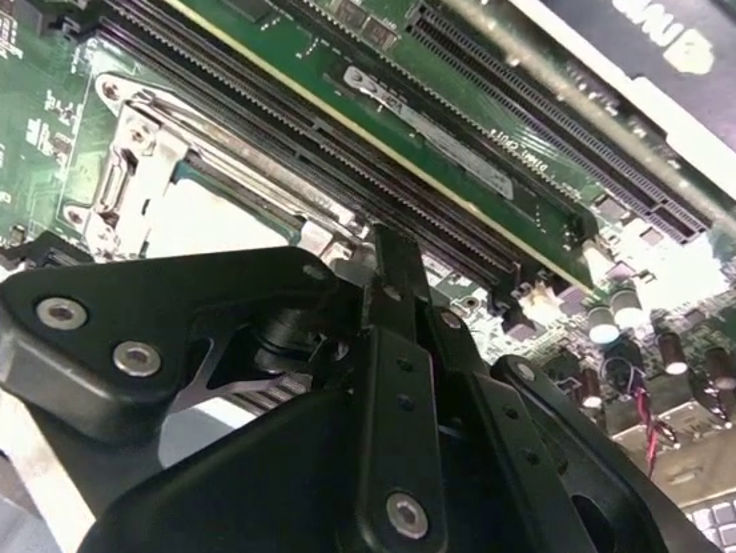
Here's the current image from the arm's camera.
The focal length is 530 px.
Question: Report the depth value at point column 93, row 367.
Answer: 2.6 inches

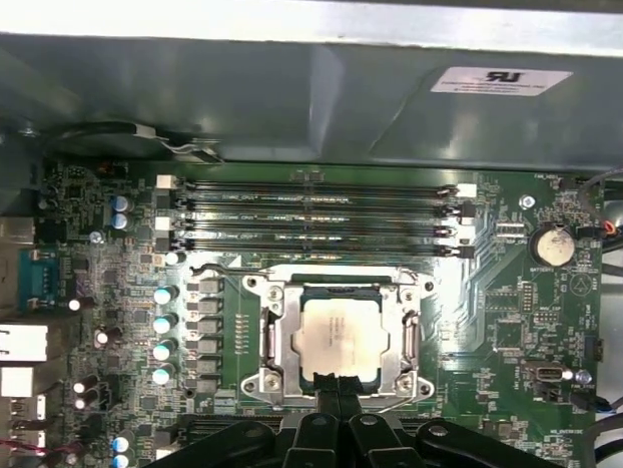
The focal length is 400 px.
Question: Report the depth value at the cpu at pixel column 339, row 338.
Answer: 8.0 inches

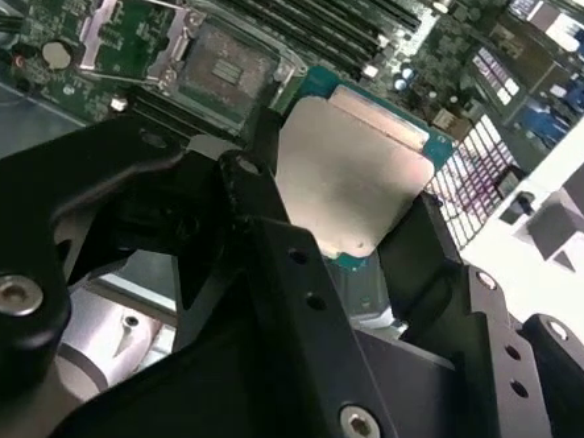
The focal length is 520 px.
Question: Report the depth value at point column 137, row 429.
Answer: 2.4 inches

